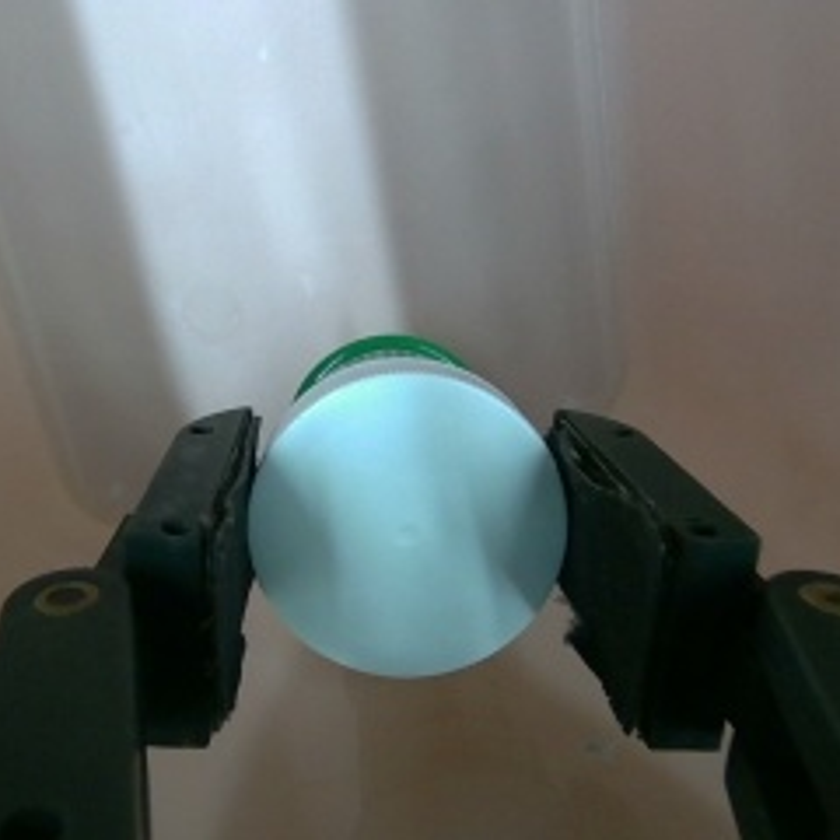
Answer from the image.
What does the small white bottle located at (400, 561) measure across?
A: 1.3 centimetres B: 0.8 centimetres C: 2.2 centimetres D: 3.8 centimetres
D
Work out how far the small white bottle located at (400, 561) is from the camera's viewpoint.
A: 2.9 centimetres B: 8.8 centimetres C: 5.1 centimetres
B
